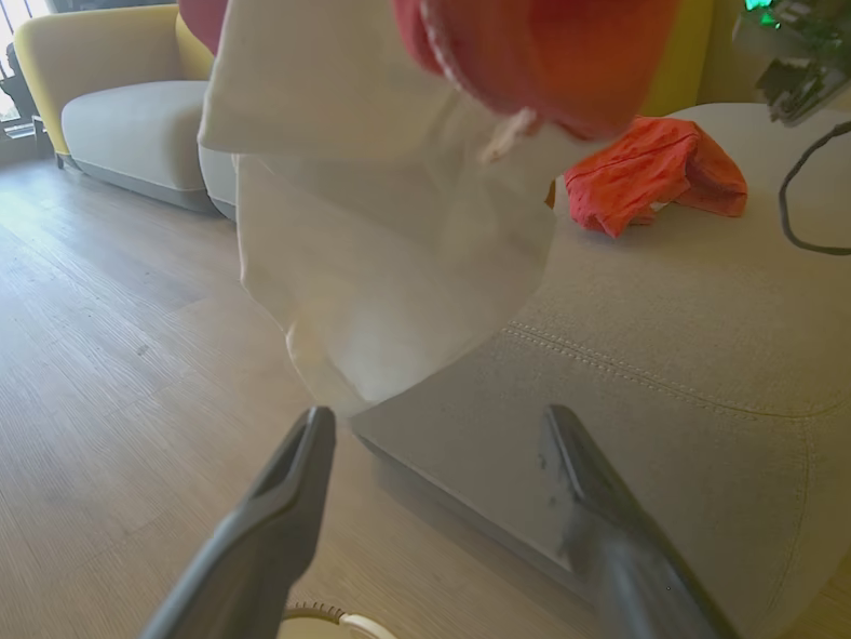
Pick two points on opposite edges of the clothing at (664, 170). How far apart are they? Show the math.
Physical size ≈ 17.0 cm
Opposite edges: (566, 187), (732, 160)
Size in pixels = √((732 − 566)² + (187 − 160)²) = 168 px
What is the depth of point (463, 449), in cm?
53.5
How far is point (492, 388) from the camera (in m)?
0.477
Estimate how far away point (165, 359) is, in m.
1.066
